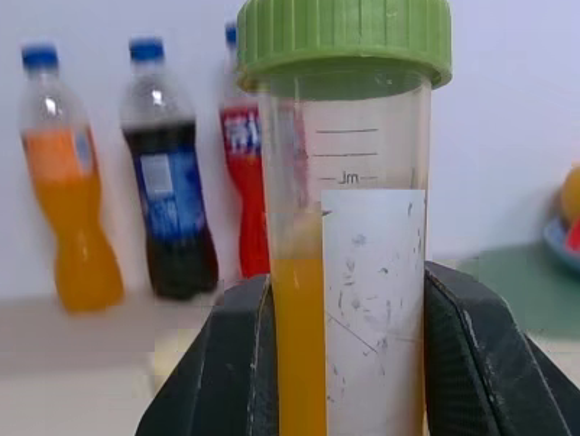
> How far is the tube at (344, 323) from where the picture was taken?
Around 83 mm.
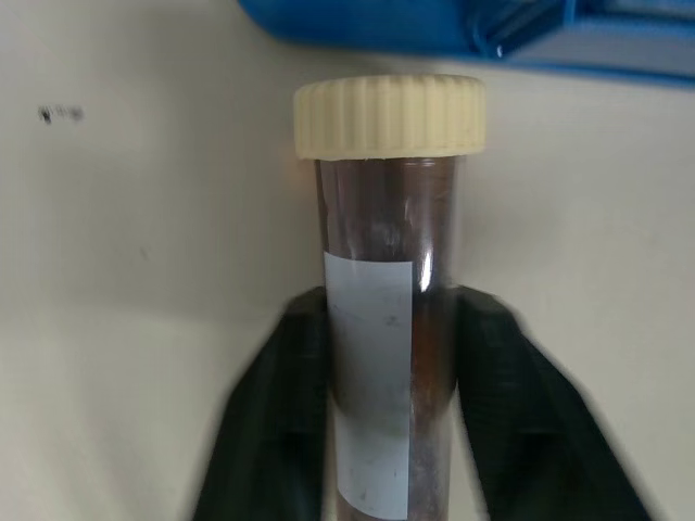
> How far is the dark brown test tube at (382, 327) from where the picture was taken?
Around 77 mm.
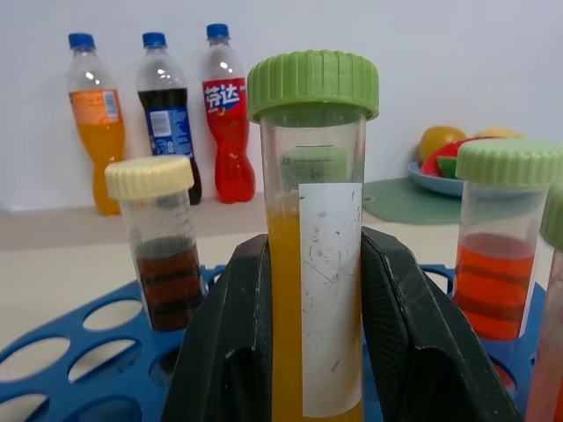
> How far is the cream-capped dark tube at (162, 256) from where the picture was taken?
Around 148 mm.
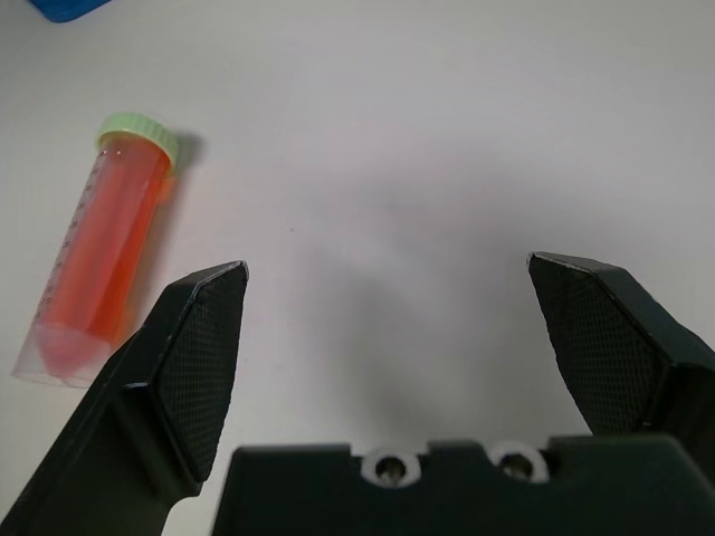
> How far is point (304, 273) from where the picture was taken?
Around 169 mm.
